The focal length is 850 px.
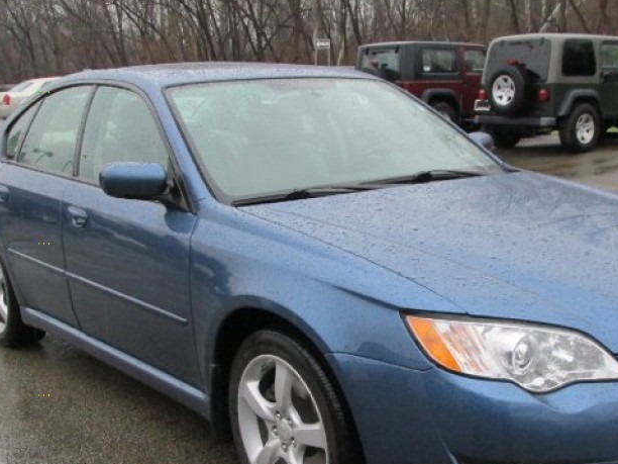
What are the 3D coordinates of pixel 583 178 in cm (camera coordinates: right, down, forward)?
(387, -76, 1187)

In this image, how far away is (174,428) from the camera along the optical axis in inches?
154

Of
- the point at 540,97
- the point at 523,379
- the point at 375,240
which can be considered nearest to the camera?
the point at 523,379

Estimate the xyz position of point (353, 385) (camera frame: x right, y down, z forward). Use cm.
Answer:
(14, 46, 254)

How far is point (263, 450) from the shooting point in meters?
3.02

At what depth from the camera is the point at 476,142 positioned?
4.46 m

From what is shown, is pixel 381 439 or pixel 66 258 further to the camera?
pixel 66 258

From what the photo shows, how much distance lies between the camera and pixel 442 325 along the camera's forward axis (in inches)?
95.2

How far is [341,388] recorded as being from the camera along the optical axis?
2.62 m

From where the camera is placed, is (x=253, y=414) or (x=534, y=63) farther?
(x=534, y=63)

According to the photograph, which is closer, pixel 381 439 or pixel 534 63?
pixel 381 439

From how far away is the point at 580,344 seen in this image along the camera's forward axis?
7.74 ft

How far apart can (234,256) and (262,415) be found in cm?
57

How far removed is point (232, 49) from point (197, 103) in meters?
34.0

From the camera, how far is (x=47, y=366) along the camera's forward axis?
4843 mm

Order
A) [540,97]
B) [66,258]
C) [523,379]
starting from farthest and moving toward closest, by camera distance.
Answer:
[540,97] > [66,258] > [523,379]

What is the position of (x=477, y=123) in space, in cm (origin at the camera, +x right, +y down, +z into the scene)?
(329, -211, 1664)

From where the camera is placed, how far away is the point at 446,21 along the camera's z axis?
131 feet

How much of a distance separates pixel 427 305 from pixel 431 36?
39.1 meters

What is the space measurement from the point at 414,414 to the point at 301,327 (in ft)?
1.61

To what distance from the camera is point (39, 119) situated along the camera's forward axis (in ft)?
15.9

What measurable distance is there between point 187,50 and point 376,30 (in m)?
8.77

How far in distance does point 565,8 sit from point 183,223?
3613 cm
